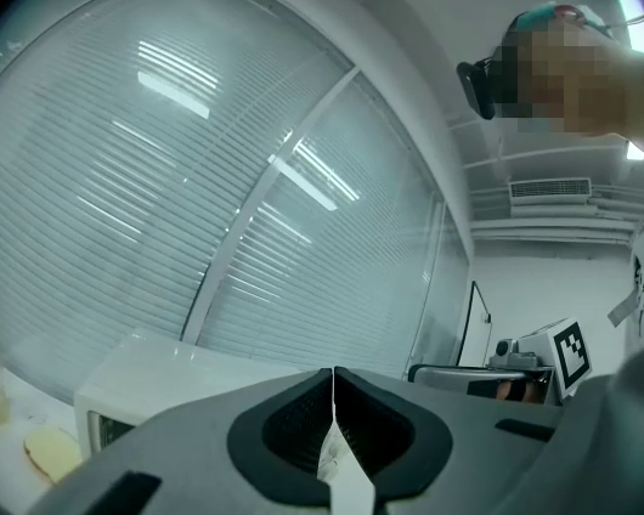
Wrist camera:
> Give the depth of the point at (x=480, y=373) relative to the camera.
Its depth is about 0.114 meters.
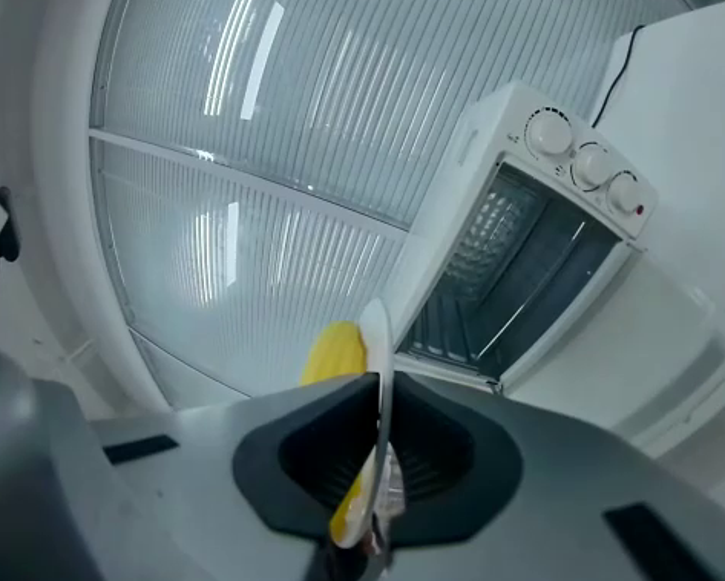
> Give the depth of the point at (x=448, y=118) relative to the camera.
Its depth is about 0.367 meters.
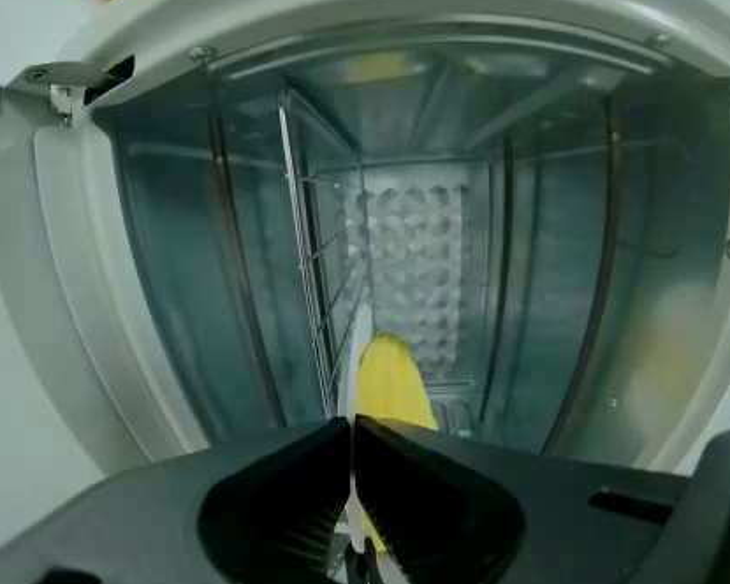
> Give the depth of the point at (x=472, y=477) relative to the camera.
Its depth is about 0.059 meters.
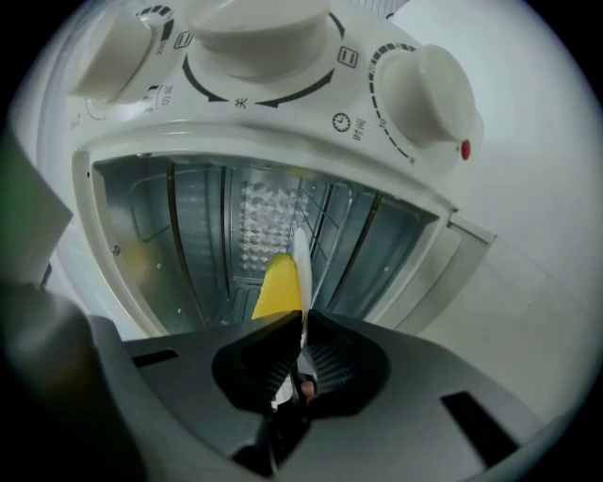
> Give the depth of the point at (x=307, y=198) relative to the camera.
Its depth is about 0.262 meters.
